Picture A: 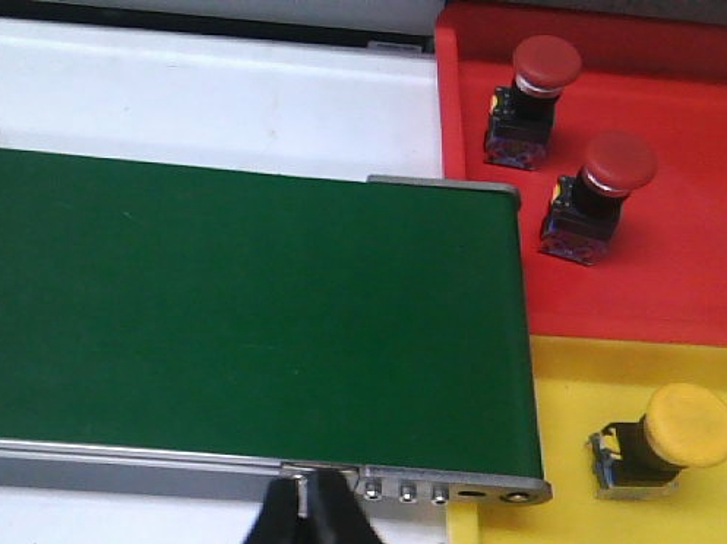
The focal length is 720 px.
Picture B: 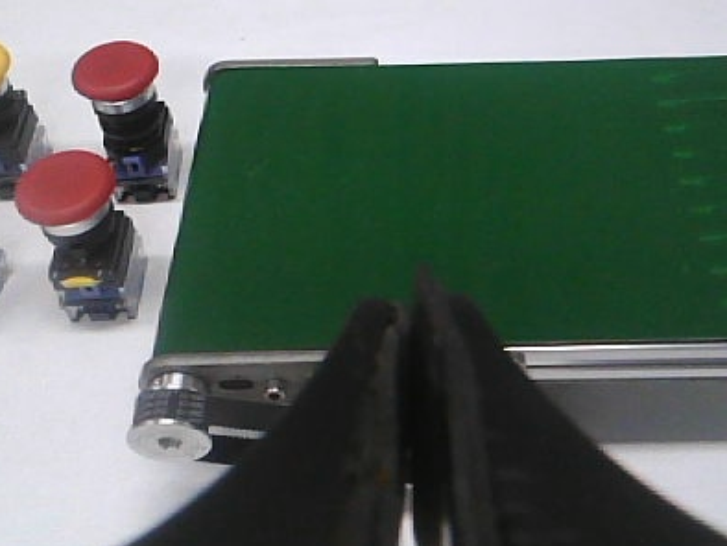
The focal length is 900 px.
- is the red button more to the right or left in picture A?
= right
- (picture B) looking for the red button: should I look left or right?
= left
